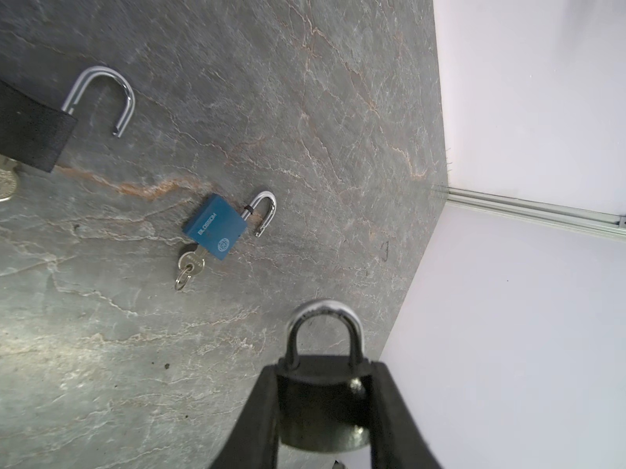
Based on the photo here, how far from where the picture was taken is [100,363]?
0.175 m

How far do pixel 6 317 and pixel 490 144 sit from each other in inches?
29.55

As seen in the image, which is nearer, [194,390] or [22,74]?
[22,74]

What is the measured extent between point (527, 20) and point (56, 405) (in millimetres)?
654

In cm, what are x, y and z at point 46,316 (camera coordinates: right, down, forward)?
(-14.7, 4.2, 14.9)

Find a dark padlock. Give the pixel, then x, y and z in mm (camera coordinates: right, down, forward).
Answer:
(322, 405), at (3, 48, 80)

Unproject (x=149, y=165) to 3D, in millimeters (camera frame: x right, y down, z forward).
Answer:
(-103, -40, 167)

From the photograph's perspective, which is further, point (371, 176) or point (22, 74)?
point (371, 176)

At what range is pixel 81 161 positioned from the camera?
14.3 centimetres

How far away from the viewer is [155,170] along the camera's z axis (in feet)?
0.559

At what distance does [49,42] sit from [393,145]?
37.5 centimetres

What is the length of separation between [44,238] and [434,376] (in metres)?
0.693

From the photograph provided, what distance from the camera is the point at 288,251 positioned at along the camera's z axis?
28.4cm

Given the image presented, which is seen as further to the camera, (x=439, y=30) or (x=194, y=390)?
(x=439, y=30)

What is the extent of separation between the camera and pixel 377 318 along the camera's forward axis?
0.551m

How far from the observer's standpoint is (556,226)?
0.623 metres

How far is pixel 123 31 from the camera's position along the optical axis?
14.2 centimetres

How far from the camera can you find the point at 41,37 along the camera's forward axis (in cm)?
12.2
